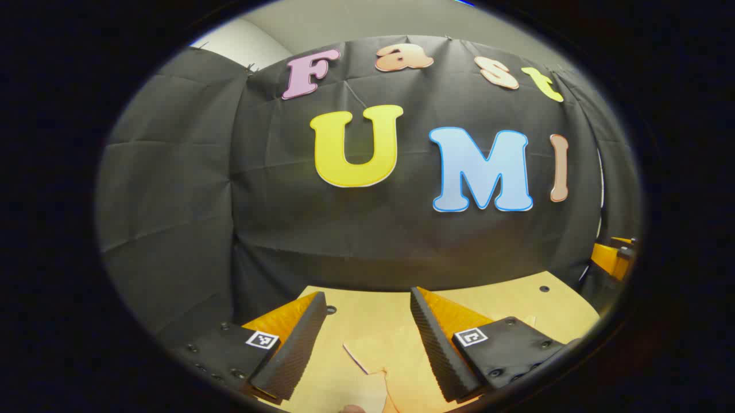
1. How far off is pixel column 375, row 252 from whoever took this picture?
682 mm.
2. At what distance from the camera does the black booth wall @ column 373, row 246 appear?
683 mm.
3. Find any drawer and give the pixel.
I can't see the drawer here.
